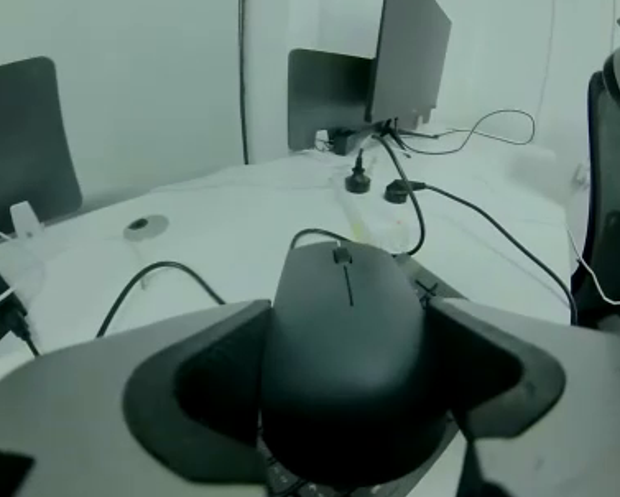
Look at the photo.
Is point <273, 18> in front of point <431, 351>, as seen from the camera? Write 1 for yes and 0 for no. 0
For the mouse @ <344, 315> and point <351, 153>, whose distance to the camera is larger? point <351, 153>
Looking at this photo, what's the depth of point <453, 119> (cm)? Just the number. 106.7
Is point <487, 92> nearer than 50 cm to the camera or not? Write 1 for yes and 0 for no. 0
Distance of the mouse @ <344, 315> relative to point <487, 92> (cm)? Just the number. 138.7
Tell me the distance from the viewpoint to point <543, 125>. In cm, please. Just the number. 75.9
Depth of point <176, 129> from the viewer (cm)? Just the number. 58.4
